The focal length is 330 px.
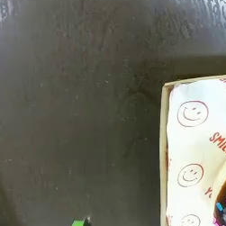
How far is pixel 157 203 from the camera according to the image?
0.22m

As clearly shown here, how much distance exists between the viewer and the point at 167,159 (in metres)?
0.17

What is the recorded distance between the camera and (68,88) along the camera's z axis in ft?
0.64

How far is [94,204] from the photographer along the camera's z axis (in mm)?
227

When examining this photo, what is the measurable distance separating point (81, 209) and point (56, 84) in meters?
0.09

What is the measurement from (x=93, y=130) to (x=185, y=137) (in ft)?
0.21

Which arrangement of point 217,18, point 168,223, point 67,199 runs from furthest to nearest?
point 67,199, point 168,223, point 217,18

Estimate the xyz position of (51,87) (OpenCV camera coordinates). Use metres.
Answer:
(-0.037, -0.016, 0.196)

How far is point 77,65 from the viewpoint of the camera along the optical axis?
7.39 inches

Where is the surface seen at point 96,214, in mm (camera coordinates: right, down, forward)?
(-14, 74, 231)

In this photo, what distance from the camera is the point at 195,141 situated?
0.16 metres

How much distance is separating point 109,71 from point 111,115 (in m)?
0.03

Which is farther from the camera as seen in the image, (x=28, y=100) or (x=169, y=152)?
(x=28, y=100)

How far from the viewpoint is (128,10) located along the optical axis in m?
0.17

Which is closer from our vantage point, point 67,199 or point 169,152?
point 169,152

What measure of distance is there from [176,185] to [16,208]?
13.5cm

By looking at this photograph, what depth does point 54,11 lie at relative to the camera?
0.581ft

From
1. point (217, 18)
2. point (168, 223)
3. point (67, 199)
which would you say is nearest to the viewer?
point (217, 18)

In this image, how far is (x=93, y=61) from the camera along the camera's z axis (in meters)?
0.19

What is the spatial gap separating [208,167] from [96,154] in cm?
7.4

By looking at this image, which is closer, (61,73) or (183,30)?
(183,30)

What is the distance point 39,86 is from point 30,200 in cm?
9.2

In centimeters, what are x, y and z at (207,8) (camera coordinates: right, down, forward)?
(4.9, -5.6, 16.3)
